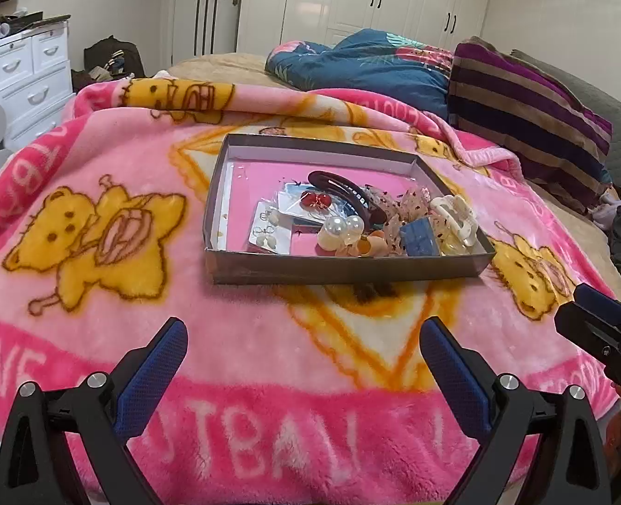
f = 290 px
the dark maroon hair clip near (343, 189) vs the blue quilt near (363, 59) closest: dark maroon hair clip
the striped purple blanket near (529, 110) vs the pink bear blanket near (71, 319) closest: pink bear blanket
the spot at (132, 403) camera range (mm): 62
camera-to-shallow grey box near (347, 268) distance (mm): 235
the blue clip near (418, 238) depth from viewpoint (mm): 271
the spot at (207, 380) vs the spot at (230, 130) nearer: spot at (207, 380)
